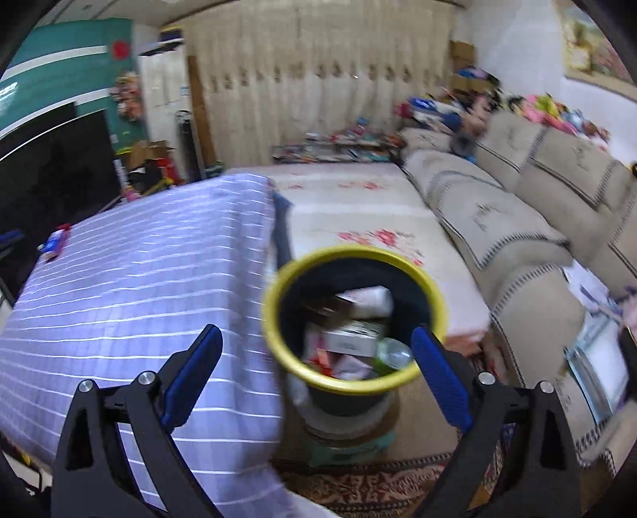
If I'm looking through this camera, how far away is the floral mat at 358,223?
135.4 centimetres.
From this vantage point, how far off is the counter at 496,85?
No counter in view, so I can't say.
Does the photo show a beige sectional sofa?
yes
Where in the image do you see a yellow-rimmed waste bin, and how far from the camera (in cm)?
279,287, 32.3 centimetres
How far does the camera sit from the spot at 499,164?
That's 127.3 centimetres.
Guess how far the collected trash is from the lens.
Close to 32.7 centimetres.
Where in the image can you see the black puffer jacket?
I'd need a view that shows the black puffer jacket, and this one doesn't.
